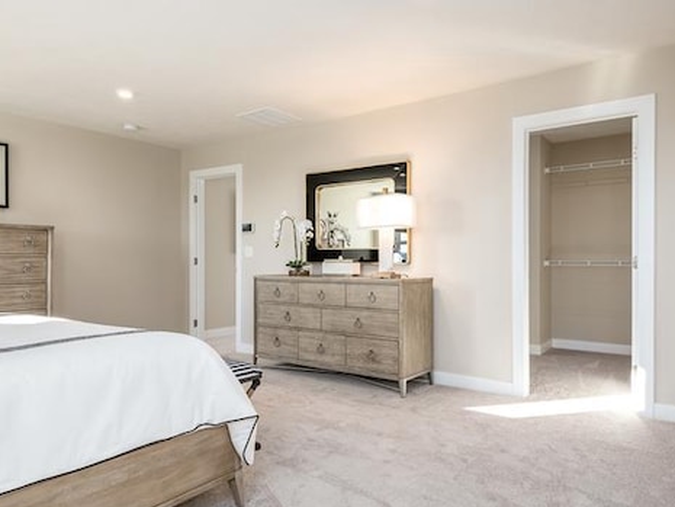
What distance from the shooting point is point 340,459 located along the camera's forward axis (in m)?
2.48

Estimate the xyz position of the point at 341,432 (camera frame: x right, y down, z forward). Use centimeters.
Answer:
(3, 106, 290)

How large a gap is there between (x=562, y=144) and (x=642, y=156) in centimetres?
276

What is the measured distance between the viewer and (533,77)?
11.7 ft

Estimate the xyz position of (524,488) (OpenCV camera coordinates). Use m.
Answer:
(0.83, 1.04, 2.09)

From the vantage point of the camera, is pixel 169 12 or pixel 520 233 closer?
pixel 169 12

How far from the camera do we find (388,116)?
4.39 m

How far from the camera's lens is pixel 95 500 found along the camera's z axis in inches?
62.3

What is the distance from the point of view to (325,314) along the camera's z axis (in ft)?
13.5

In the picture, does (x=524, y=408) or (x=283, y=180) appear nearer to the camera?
(x=524, y=408)

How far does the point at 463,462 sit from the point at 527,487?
0.37m

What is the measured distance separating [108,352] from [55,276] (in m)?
4.02

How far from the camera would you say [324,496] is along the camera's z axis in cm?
210

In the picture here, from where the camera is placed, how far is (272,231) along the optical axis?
209 inches

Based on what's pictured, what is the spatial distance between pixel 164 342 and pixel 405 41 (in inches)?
90.4

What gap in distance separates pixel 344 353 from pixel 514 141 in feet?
6.94

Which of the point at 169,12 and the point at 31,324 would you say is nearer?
the point at 31,324

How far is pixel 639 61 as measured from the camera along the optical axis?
3.10m

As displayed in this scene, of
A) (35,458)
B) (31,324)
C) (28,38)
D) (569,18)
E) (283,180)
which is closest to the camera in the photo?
(35,458)

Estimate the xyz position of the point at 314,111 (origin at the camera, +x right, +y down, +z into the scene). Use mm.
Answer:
(-196, -1287, 4532)

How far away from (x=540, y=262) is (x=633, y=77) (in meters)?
2.61

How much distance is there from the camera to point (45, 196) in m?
5.10

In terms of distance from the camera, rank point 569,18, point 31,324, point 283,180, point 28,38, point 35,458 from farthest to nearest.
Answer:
point 283,180 > point 28,38 > point 569,18 > point 31,324 > point 35,458
